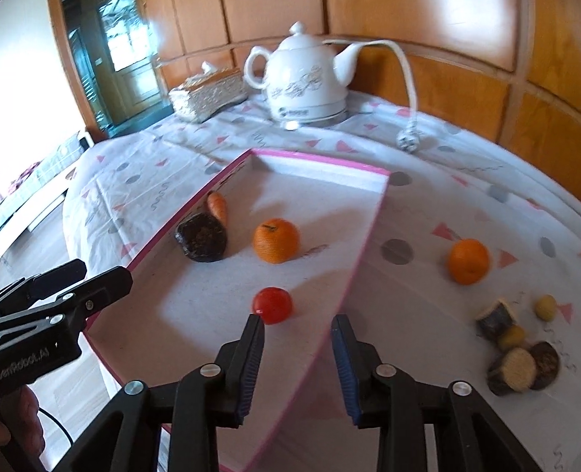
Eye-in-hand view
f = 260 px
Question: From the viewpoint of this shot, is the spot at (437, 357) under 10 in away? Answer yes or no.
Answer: yes

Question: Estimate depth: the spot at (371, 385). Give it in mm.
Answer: about 69 mm

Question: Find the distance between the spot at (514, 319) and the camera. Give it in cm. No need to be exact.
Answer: about 14 cm

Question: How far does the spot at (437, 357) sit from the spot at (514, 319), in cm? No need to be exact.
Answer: about 7 cm

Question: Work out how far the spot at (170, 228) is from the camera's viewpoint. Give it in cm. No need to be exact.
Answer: about 25 cm

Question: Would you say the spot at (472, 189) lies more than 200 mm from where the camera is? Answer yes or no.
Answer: yes

